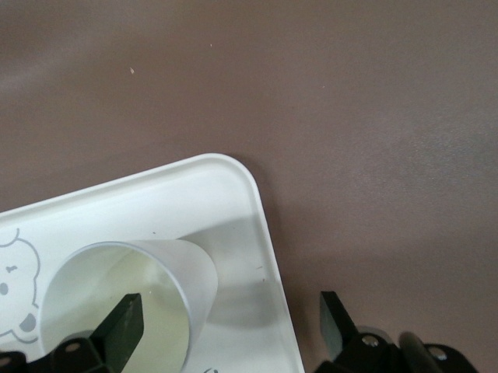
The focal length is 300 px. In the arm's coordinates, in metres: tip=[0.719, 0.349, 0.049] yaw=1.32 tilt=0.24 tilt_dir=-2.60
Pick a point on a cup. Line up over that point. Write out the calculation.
Cup: at (172, 272)
Where the gripper would land: (246, 277)
Offset right in the picture ~ -0.020 m
Offset up in the picture ~ 0.020 m
Picture right, in the arm's axes = (cos(yaw), sin(yaw)) = (cos(1.32), sin(1.32)) = (0.248, 0.969)
Picture up, in the arm's axes = (-sin(yaw), cos(yaw)) = (-0.969, 0.248)
Move = offset right * picture right + offset up * picture up = -0.020 * (0.248, 0.969) + 0.020 * (-0.969, 0.248) = (-0.024, -0.014) m
New position = tip + move = (0.719, 0.349) + (-0.024, -0.014) = (0.695, 0.335) m
Distance to move = sqrt((-0.024)**2 + (-0.014)**2) = 0.028 m
Lined up before moving (within 0.02 m)? 0.028 >= 0.02, so no
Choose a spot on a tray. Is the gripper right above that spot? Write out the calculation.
Tray: at (201, 200)
Where the gripper would land: (246, 277)
Offset right in the picture ~ -0.031 m
Offset up in the picture ~ 0.054 m
Picture right, in the arm's axes = (cos(yaw), sin(yaw)) = (cos(1.32), sin(1.32)) = (0.248, 0.969)
Picture up, in the arm's axes = (-sin(yaw), cos(yaw)) = (-0.969, 0.248)
Move = offset right * picture right + offset up * picture up = -0.031 * (0.248, 0.969) + 0.054 * (-0.969, 0.248) = (-0.060, -0.017) m
New position = tip + move = (0.719, 0.349) + (-0.060, -0.017) = (0.659, 0.332) m
Distance to move = sqrt((-0.060)**2 + (-0.017)**2) = 0.062 m
Lined up (within 0.02 m)? 0.062 >= 0.02, so no
